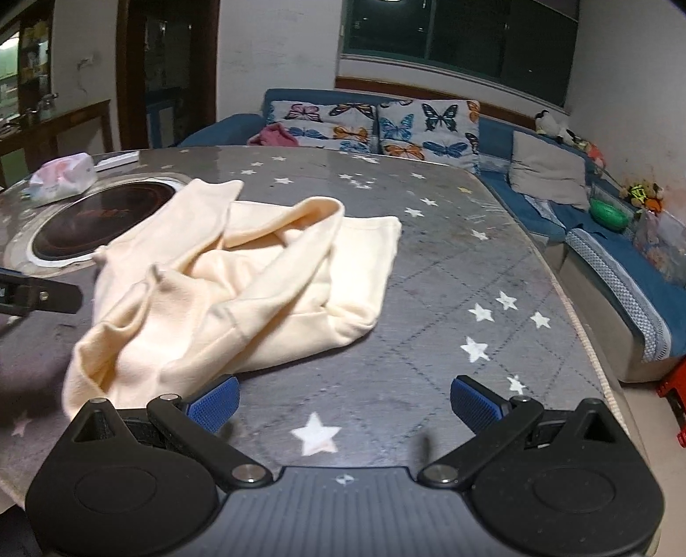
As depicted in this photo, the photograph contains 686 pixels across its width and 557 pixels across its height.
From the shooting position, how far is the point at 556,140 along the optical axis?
5.818 ft

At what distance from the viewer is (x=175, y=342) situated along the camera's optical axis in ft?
0.548

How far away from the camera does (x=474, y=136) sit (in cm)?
171.3

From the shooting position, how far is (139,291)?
0.168m

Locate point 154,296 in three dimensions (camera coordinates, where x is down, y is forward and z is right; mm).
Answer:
(9, 168, -111)

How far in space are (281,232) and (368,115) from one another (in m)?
1.704

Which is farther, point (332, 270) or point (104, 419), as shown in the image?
point (332, 270)

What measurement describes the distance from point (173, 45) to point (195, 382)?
392.5 centimetres

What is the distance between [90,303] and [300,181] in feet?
1.085

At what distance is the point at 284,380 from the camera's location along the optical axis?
187 millimetres

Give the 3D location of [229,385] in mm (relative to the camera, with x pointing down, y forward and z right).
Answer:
(40, 114, -44)

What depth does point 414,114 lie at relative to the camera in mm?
1683

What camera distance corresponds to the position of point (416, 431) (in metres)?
0.166

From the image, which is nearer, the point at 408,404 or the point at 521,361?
the point at 408,404

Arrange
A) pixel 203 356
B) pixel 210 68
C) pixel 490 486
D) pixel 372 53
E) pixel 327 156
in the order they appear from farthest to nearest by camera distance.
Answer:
pixel 372 53 → pixel 210 68 → pixel 327 156 → pixel 203 356 → pixel 490 486

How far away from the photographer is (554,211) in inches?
60.05

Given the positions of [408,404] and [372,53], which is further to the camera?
[372,53]

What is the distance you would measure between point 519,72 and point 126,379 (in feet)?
10.572

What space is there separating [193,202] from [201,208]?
2.1cm

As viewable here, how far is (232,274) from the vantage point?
0.235 m

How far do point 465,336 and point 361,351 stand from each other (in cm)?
8.3

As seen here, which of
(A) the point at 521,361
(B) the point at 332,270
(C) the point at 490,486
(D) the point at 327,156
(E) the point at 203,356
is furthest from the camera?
(D) the point at 327,156

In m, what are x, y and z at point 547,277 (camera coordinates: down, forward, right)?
(-0.005, 0.315, 0.230)
